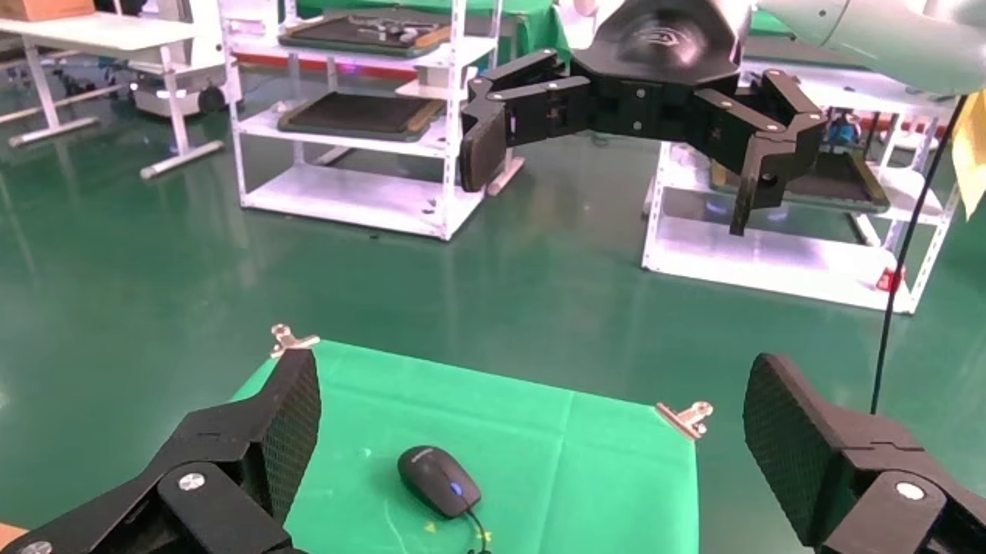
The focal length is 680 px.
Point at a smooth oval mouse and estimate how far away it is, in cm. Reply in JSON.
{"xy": [437, 478], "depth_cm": 70.2}
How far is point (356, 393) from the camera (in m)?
0.855
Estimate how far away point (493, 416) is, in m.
0.831
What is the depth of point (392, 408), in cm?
83.6
